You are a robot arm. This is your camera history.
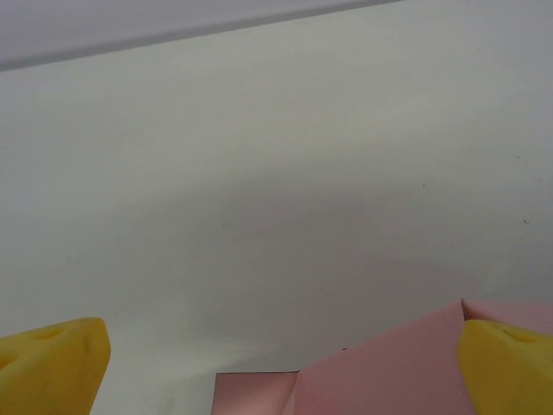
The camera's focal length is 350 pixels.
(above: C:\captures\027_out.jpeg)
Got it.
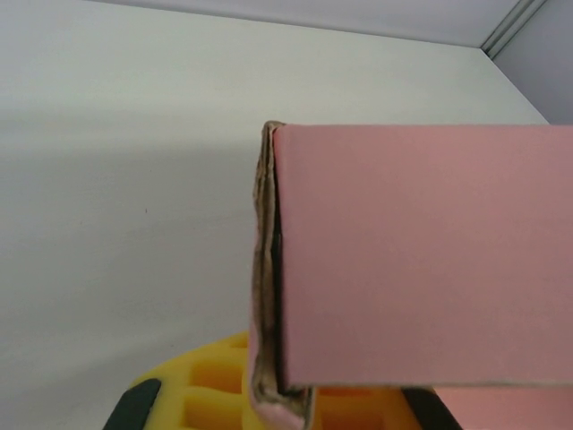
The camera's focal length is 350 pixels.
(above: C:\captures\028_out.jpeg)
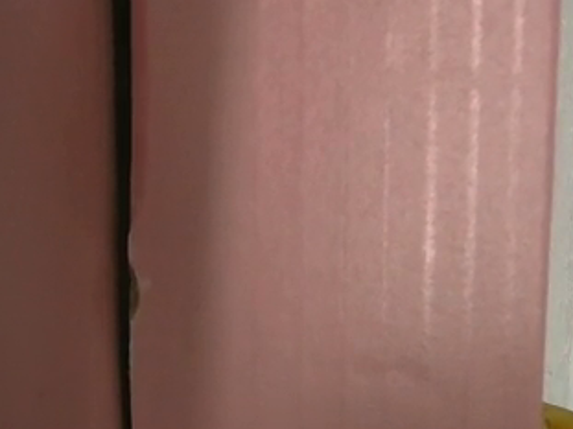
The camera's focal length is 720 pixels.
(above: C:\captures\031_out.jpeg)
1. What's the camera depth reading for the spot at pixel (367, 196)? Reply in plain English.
The estimated depth of the spot at pixel (367, 196) from the camera is 6.5 centimeters.
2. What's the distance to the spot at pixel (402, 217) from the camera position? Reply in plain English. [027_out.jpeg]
The camera is separated from the spot at pixel (402, 217) by 32.1 centimeters.
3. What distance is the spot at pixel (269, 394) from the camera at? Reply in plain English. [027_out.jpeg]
Measured from the camera, the spot at pixel (269, 394) is 25.1 centimeters away.
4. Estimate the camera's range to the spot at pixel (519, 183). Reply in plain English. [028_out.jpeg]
Seen from the camera, the spot at pixel (519, 183) lies at a depth of 6.8 centimeters.
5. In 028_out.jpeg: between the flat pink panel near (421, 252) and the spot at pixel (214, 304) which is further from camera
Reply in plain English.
Seen from the camera, of the flat pink panel near (421, 252) and the spot at pixel (214, 304) the further one is the spot at pixel (214, 304).
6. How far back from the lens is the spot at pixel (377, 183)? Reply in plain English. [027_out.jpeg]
The distance between the lens and the spot at pixel (377, 183) is 33.7 centimeters.
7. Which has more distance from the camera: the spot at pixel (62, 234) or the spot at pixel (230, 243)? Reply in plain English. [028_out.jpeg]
Of the spot at pixel (230, 243) and the spot at pixel (62, 234), the one farther from the camera is the spot at pixel (230, 243).
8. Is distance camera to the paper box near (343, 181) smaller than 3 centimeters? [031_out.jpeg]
No.
